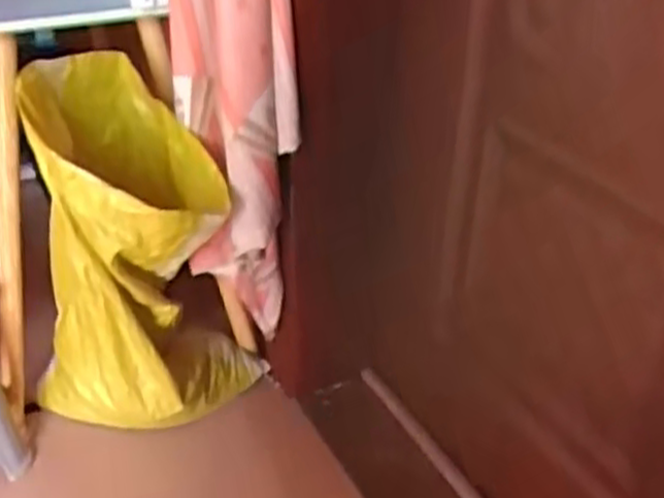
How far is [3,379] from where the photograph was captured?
1.39 metres

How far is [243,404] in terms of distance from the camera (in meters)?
1.49

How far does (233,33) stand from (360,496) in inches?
34.15

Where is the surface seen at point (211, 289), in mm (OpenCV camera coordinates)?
(-209, 70, 1407)

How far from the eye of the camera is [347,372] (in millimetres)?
1642

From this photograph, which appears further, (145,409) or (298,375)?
(298,375)

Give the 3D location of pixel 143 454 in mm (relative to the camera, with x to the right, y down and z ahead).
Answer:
(-342, 373, 1460)

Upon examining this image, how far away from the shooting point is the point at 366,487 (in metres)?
1.48

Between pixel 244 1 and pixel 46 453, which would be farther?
pixel 46 453

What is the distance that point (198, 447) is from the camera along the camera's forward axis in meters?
1.45

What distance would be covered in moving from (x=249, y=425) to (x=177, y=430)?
12.9 centimetres

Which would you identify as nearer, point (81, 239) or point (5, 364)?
point (81, 239)

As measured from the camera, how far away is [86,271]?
1.20m

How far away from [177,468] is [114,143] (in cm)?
61.8

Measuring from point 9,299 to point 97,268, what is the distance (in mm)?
348

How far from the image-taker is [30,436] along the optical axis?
1471mm

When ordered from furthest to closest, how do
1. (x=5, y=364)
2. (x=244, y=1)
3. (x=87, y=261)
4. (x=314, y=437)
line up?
(x=314, y=437)
(x=5, y=364)
(x=87, y=261)
(x=244, y=1)

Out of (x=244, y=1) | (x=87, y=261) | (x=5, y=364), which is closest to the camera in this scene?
(x=244, y=1)

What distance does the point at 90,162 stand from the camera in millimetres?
1198

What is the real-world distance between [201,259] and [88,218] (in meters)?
0.29

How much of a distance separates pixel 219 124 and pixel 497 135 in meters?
0.40

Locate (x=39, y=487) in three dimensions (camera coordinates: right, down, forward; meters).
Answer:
(-0.562, 0.459, 1.531)

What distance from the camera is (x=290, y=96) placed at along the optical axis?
3.734 ft
